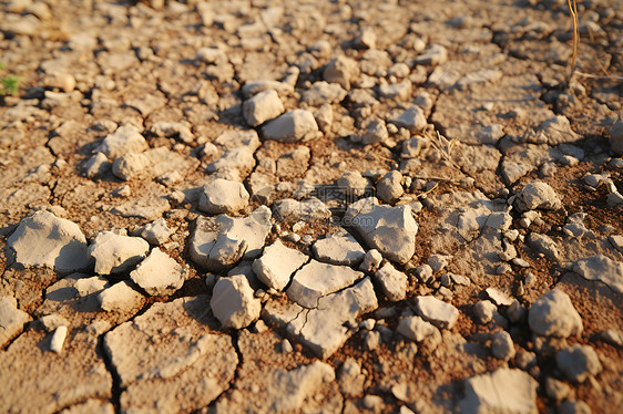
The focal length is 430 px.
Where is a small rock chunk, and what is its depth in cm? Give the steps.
Pixel: (49, 244)
Edge pixels: (11, 235), (87, 252)
Size in the image = sqrt((87 - 11)^2 + (252 - 235)^2) = 78 px
Actual size: about 6.0 cm
Depth = focal length * actual size / size in the image = 430 * 6.0 / 78 = 33.1 cm
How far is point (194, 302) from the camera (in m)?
0.315
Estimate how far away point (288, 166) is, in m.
0.416
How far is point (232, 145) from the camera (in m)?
0.433
